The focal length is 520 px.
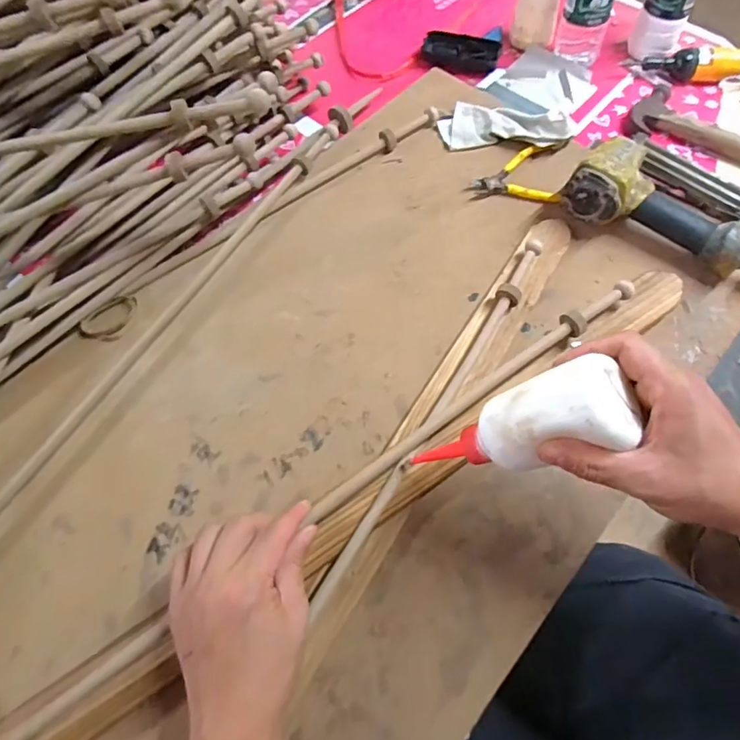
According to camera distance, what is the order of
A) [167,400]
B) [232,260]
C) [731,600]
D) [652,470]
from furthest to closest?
[731,600]
[232,260]
[167,400]
[652,470]

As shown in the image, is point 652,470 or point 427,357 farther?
point 427,357

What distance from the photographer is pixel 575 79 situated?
68.8 centimetres

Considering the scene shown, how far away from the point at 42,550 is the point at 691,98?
881mm

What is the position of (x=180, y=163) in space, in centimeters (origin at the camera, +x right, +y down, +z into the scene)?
(-16.3, -17.9, 45.7)

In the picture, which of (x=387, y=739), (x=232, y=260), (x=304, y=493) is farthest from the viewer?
(x=232, y=260)

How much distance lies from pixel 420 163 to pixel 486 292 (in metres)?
0.200

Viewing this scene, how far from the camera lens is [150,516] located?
46.1 centimetres

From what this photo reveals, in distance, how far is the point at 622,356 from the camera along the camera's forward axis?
1.056 feet

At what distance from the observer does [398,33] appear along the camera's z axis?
75.9cm

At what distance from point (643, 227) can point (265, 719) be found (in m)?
0.552

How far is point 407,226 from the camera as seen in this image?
1.930 ft

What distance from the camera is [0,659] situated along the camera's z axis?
0.417 m

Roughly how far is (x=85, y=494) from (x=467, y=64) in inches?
26.95

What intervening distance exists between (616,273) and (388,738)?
47.0 cm

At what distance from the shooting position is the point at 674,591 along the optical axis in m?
0.444

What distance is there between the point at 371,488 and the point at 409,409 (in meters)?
0.089

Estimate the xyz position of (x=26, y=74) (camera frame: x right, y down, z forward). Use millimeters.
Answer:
(-352, -306, 552)

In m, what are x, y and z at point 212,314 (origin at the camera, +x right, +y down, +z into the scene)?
(-0.159, -0.057, 0.539)

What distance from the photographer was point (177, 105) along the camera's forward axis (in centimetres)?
43.9

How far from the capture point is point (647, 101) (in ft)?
2.088

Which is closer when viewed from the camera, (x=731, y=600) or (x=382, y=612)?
(x=382, y=612)

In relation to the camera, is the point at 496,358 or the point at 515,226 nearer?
the point at 496,358
